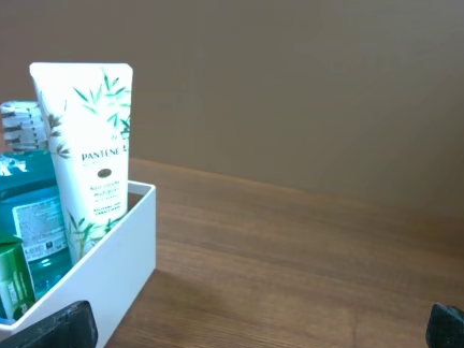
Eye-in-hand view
How far are the pincers' tips from the blue mouthwash bottle at [17, 172]? ~27.3 centimetres
need to line the fingers up with the white leaf-printed tube at [82, 89], which way, left or right? left
Point the gripper at the white leaf-printed tube at [82, 89]: going by the camera picture, up or down? up
